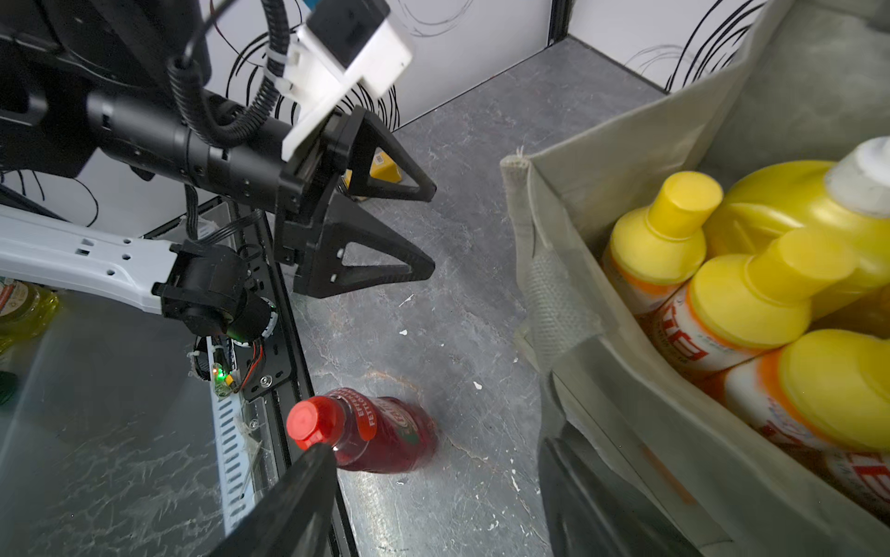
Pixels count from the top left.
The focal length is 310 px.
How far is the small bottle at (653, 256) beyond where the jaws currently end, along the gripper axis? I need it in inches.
4.5
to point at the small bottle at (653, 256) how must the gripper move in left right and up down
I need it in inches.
5.2 right; 0.5 up
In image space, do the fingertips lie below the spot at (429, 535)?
no
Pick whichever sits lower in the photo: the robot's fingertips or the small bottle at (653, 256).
the robot's fingertips
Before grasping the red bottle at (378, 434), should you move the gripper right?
no
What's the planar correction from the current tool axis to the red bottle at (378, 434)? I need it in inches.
1.7 left; 4.2 down
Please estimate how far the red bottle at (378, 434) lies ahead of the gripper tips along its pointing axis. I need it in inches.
3.6
